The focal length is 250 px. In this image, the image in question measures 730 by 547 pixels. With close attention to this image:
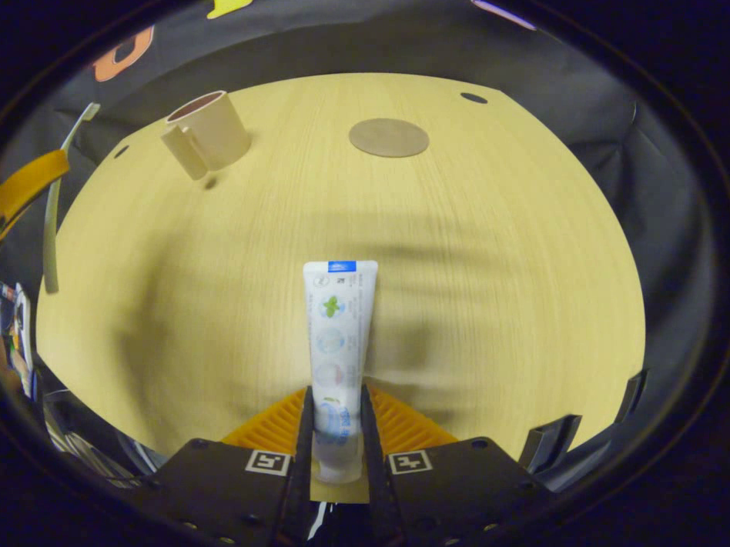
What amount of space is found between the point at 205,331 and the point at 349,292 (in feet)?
0.425

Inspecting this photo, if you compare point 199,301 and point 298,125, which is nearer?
point 199,301

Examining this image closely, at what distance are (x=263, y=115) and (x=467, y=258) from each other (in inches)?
14.03

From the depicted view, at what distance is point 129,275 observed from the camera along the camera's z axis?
180 mm

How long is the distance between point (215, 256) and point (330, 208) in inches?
4.39

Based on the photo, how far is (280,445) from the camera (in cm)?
7.4

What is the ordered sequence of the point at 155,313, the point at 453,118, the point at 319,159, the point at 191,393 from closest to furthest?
1. the point at 191,393
2. the point at 155,313
3. the point at 319,159
4. the point at 453,118

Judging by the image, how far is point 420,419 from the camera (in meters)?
0.098

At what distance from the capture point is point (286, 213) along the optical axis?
0.200 meters

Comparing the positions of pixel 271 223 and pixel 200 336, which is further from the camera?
pixel 271 223

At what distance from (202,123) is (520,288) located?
1.125 feet

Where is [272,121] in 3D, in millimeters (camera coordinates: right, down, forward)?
(-121, -245, 268)

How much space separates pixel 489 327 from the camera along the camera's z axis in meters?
0.161

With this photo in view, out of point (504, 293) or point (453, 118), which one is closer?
point (504, 293)

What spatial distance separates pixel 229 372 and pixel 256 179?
20.7 centimetres

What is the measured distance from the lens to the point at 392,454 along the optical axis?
65mm

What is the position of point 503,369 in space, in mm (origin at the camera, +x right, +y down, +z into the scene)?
(104, 78, 149)

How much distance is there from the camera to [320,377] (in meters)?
0.118

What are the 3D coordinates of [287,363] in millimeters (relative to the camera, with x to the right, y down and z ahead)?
(-52, 70, 153)

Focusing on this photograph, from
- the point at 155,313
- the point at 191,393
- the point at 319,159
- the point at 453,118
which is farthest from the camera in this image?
the point at 453,118

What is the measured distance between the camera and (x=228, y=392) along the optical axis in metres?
0.142

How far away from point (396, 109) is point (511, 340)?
0.339 meters

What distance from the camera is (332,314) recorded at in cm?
12.0
